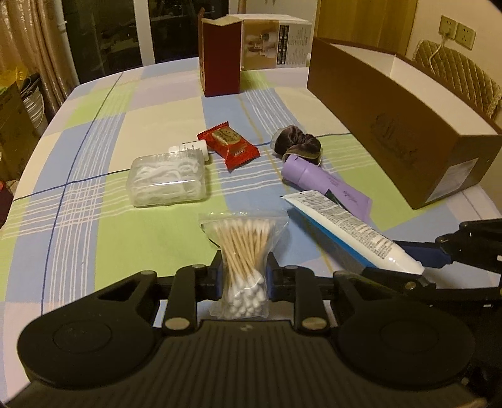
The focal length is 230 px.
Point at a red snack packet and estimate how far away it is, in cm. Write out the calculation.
Location: (220, 138)
Edge pixels: (219, 154), (239, 134)
Span in pixels = √((239 - 219)² + (154 - 134)²) = 28 px
True span ≈ 3.5 cm
Distance = focal length × true span / span in pixels = 230 × 3.5 / 28 = 28.8 cm
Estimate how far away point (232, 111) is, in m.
0.369
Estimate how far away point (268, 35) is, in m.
0.445
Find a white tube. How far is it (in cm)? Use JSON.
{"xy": [358, 238], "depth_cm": 15.8}
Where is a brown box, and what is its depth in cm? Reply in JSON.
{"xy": [431, 141], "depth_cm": 18.9}
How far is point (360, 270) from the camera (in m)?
0.193
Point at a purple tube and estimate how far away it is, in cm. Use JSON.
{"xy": [300, 172], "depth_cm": 24.1}
